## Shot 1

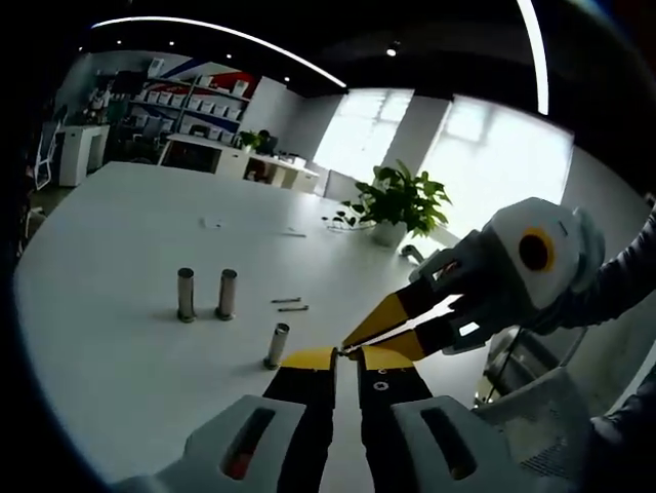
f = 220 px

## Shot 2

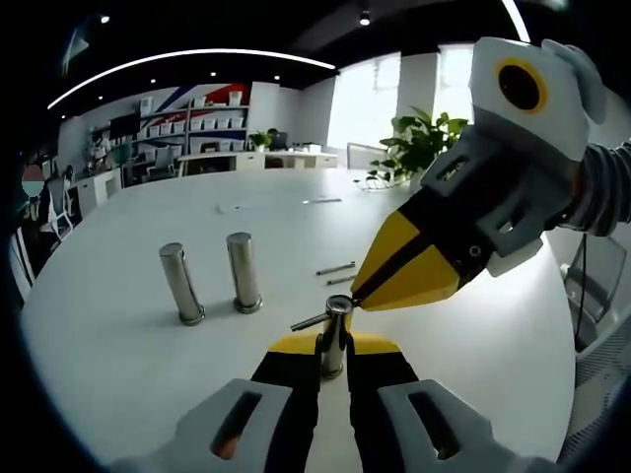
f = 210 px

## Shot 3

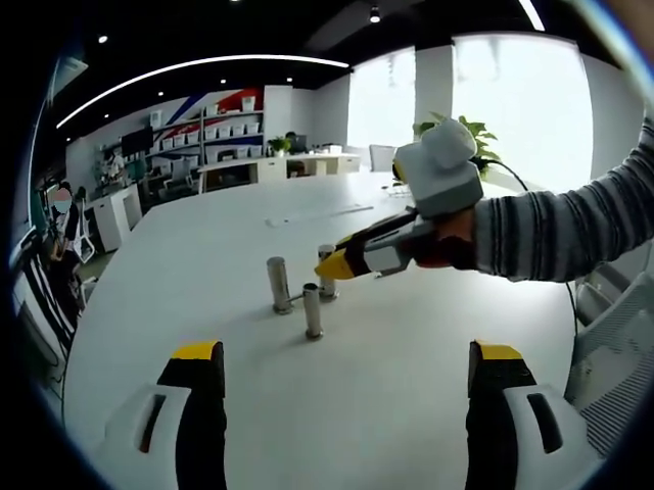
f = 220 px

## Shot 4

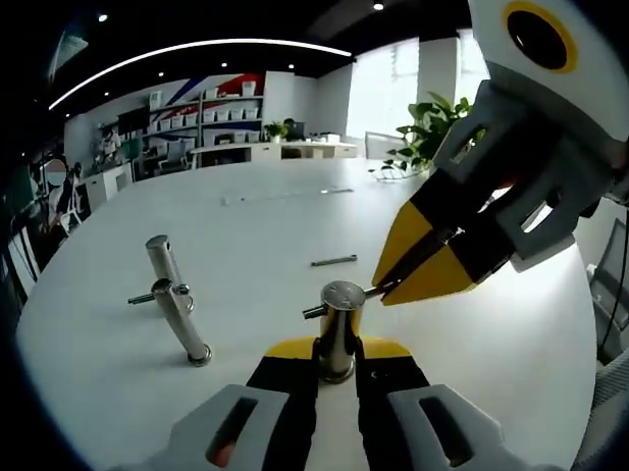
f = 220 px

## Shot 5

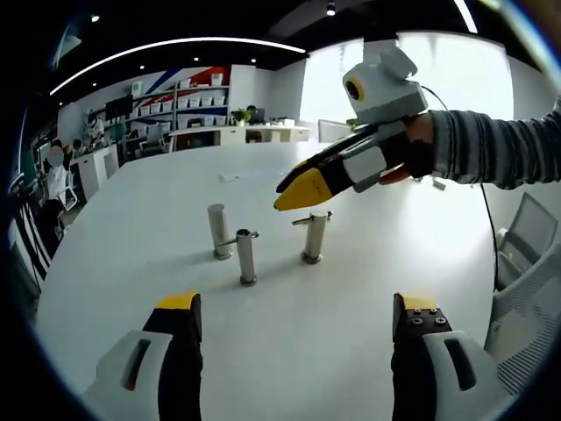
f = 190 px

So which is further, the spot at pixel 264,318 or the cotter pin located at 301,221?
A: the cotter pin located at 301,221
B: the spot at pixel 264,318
A: the cotter pin located at 301,221
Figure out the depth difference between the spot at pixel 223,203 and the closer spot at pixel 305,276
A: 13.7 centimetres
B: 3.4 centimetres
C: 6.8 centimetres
A: 13.7 centimetres
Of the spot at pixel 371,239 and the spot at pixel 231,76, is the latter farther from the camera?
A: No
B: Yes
B: Yes
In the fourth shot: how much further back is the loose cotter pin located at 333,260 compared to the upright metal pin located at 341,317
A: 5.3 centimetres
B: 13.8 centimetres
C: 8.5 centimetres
B: 13.8 centimetres
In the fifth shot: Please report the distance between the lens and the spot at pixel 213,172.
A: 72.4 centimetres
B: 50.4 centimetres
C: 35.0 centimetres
B: 50.4 centimetres
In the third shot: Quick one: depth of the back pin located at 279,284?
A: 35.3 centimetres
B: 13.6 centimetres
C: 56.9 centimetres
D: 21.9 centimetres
D: 21.9 centimetres
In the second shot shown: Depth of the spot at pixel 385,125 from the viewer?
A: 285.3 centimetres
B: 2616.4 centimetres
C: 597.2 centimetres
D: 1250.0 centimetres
A: 285.3 centimetres
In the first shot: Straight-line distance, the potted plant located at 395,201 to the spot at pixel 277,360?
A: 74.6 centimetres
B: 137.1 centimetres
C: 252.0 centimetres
A: 74.6 centimetres
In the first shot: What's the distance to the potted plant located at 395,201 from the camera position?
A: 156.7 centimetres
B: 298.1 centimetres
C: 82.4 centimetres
C: 82.4 centimetres
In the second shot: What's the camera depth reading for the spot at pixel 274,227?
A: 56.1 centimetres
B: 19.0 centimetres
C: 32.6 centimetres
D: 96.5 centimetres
C: 32.6 centimetres
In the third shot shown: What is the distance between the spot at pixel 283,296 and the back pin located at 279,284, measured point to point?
1.8 centimetres
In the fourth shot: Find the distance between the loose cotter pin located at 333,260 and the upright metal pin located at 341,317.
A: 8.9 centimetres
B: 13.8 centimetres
B: 13.8 centimetres
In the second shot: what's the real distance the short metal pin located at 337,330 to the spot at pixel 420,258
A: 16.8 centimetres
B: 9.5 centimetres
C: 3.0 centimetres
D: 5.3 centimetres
D: 5.3 centimetres
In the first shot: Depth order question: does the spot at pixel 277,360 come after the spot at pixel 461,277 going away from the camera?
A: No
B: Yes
B: Yes
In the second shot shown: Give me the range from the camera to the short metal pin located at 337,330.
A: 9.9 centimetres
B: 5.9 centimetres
A: 9.9 centimetres
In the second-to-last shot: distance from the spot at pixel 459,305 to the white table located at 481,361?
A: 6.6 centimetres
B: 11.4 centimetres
A: 6.6 centimetres
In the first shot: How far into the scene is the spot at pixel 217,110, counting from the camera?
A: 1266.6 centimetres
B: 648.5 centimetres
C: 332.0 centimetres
C: 332.0 centimetres
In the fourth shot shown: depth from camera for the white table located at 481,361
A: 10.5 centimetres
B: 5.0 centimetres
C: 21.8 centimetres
A: 10.5 centimetres
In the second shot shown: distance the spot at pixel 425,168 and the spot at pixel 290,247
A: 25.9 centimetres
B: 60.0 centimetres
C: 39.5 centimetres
B: 60.0 centimetres
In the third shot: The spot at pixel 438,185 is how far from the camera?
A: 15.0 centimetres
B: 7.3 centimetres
A: 15.0 centimetres
